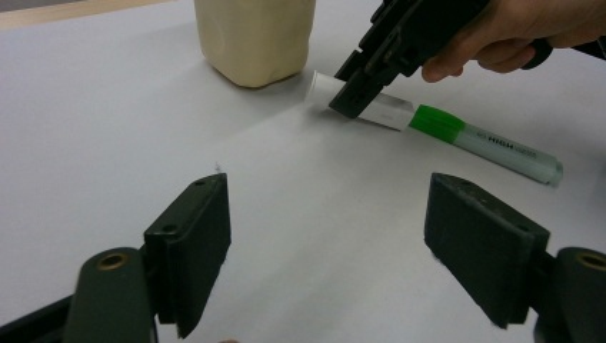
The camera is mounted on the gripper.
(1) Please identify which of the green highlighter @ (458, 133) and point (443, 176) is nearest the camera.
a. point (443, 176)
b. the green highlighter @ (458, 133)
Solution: a
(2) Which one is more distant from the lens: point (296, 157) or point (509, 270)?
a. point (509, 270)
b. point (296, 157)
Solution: b
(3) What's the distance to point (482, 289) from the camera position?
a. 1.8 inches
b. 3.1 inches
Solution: b
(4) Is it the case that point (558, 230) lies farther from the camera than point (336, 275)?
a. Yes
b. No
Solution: a
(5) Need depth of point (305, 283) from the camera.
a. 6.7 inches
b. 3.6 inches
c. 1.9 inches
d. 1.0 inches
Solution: a
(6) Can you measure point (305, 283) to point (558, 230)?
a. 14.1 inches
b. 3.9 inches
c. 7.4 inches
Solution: c
